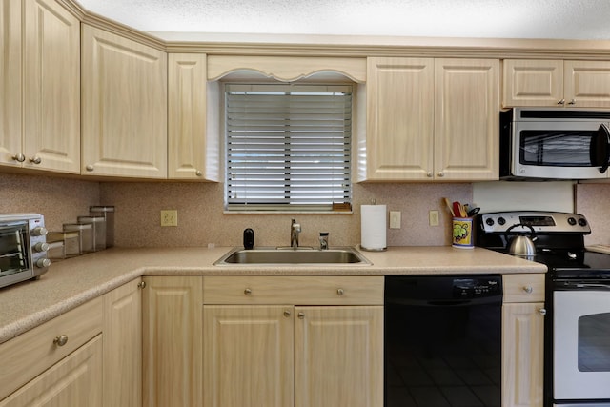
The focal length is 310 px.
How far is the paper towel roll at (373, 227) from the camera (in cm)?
191.1
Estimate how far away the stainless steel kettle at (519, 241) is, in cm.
184.1
